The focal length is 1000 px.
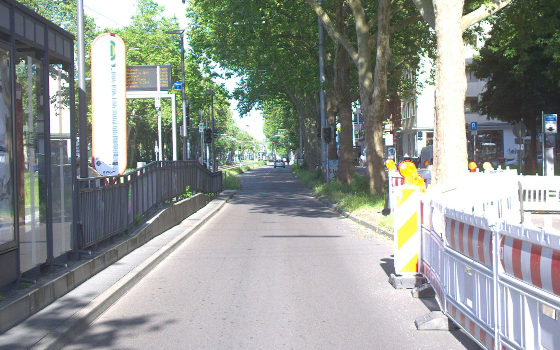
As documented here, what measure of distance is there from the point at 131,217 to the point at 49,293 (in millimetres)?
6124

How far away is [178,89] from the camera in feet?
85.3

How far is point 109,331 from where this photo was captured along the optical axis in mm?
8899

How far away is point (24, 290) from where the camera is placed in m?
9.16

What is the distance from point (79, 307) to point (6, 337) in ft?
5.52

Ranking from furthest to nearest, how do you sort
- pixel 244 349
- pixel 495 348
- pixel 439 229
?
1. pixel 439 229
2. pixel 244 349
3. pixel 495 348

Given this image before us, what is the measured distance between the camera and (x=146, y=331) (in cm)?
892

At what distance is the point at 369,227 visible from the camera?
22.6 m

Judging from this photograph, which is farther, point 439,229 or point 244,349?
point 439,229

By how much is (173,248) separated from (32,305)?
7.31m

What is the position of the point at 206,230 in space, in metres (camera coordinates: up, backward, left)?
(-1.25, -21.28, 1.54)

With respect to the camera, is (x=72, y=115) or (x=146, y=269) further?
(x=146, y=269)

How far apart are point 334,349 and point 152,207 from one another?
10435 mm

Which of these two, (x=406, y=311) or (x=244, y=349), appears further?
(x=406, y=311)

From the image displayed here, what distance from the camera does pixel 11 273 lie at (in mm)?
8774

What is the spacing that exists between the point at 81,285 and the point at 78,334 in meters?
2.60

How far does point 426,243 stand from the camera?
40.2 feet

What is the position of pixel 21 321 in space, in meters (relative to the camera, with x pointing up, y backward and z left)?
(-1.26, -8.46, 2.18)

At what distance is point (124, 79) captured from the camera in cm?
1585

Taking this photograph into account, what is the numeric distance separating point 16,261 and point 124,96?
23.6 ft

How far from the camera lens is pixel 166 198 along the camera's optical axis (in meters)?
20.0

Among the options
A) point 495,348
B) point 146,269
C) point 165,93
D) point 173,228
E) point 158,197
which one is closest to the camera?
point 495,348

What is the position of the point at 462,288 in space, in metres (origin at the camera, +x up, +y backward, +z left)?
(-0.99, -8.52, -1.57)
